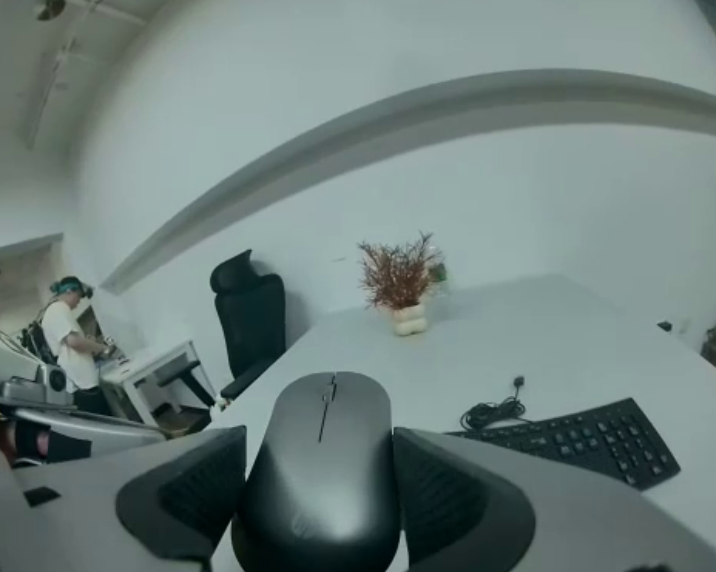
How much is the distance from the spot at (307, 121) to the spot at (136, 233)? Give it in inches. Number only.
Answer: 52.0
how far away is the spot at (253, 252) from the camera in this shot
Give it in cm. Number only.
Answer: 111.2
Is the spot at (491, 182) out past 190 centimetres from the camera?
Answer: no
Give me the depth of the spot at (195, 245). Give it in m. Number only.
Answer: 1.197
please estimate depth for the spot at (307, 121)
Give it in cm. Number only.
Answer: 76.7
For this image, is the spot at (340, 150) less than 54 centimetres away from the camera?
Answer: no
